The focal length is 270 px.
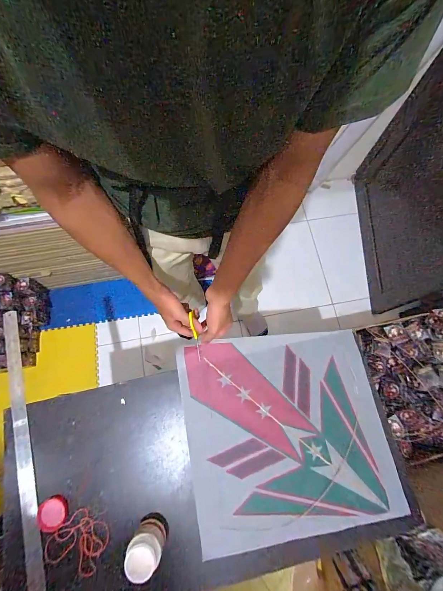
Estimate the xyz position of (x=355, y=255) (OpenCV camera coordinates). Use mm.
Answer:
(758, -225, 1539)

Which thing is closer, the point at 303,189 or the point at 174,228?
the point at 303,189

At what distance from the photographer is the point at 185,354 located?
617 mm

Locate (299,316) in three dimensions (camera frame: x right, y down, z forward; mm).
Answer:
(433, 118, 1521)

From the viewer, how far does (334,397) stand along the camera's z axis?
1.994 ft

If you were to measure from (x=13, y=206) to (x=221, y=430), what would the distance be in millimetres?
821

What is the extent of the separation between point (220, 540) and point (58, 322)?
3.771 ft

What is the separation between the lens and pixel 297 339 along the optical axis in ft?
2.059

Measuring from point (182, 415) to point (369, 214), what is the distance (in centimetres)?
145.9

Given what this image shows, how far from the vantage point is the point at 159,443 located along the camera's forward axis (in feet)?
1.871

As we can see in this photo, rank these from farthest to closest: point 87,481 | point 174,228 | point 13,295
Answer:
point 13,295, point 87,481, point 174,228

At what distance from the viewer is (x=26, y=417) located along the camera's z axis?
0.572m

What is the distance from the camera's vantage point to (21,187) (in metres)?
0.705

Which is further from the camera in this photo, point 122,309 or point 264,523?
point 122,309

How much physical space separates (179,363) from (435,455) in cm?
81.5

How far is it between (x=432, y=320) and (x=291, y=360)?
70.0 centimetres

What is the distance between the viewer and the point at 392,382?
2.919 feet

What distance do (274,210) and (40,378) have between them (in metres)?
1.293

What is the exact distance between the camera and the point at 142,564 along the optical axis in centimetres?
44.7

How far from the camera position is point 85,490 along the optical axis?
54.0 centimetres

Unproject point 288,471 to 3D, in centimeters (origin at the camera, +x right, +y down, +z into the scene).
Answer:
(14.0, 36.5, 56.9)

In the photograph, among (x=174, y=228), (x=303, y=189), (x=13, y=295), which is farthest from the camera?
(x=13, y=295)

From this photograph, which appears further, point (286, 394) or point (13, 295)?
point (13, 295)
